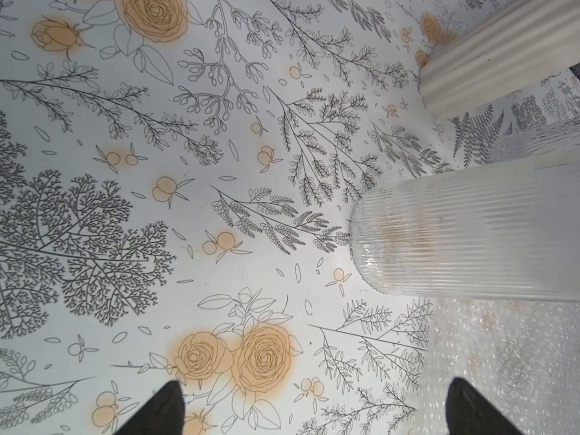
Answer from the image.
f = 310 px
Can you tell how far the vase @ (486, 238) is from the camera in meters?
0.161
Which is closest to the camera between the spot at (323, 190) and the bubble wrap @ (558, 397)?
spot at (323, 190)
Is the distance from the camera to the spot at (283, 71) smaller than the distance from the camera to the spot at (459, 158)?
yes
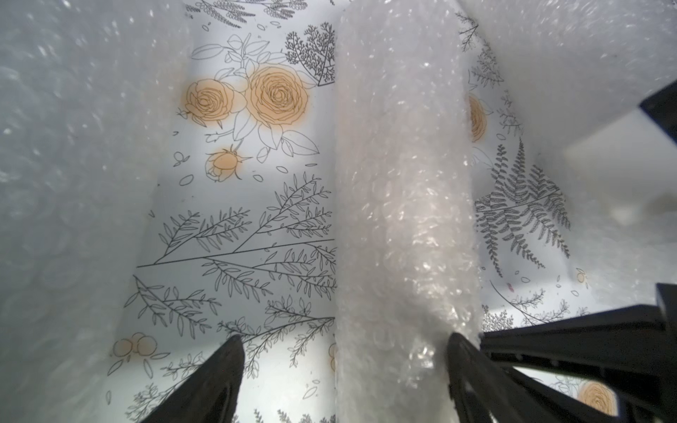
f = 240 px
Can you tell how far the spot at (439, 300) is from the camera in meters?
0.097
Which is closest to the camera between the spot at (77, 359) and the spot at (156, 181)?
spot at (77, 359)
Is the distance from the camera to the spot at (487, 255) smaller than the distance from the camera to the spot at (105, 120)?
no
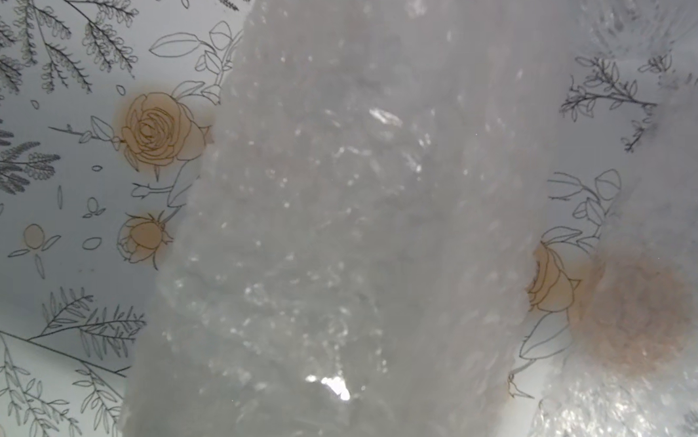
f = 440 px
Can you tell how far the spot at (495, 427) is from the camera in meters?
0.142
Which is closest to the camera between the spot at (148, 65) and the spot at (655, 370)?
spot at (655, 370)
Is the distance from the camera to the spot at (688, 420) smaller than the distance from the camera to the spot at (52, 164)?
yes
